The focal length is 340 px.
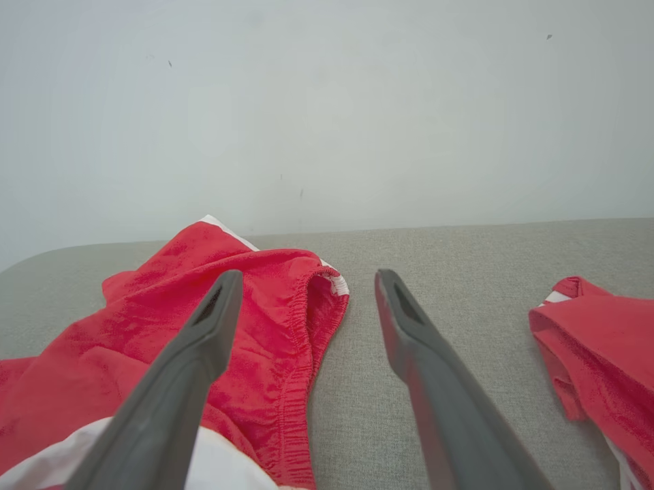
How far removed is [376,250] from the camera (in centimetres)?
37.8

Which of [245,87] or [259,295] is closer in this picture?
[259,295]

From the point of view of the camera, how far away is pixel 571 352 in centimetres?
19.3

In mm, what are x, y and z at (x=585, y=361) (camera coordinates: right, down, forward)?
(143, 64, 185)

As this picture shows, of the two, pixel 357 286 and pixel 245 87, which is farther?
pixel 245 87

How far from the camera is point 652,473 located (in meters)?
0.14

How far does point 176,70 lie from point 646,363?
0.65 m

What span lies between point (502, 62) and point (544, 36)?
0.183 ft

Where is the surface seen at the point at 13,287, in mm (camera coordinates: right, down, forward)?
(-422, 58, 426)

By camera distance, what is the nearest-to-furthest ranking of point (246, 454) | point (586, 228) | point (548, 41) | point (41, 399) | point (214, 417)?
point (246, 454), point (214, 417), point (41, 399), point (586, 228), point (548, 41)

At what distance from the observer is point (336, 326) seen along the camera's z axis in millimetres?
258

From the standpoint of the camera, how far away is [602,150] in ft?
1.59

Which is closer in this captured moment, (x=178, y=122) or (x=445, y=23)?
(x=445, y=23)

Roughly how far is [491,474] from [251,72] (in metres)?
0.57

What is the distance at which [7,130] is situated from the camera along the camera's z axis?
642mm

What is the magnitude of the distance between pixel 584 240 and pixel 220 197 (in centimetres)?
55.8

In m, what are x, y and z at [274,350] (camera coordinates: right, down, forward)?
(-0.038, 0.077, 0.243)

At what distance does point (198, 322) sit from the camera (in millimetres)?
84

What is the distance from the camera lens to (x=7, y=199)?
0.74 m

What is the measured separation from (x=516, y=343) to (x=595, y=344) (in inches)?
2.20

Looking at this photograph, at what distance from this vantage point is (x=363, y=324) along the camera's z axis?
0.882 ft

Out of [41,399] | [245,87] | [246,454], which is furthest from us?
[245,87]

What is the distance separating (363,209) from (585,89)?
356mm
